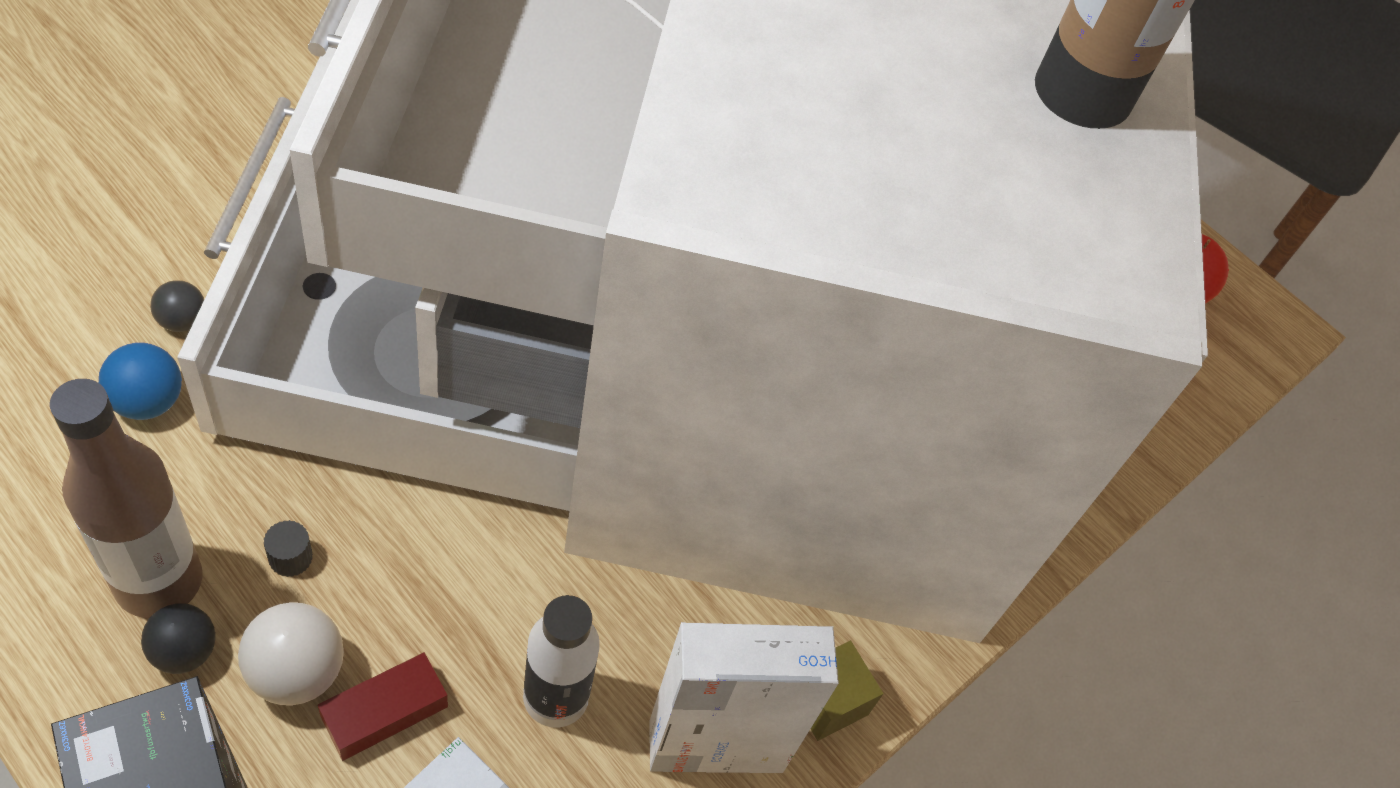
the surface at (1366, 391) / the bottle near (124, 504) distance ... 196.5 cm
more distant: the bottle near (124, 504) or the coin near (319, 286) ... the coin
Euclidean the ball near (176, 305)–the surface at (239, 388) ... 13.5 cm
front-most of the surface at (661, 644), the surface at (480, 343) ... the surface at (480, 343)
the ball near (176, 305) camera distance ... 103.0 cm
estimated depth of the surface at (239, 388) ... 94.0 cm
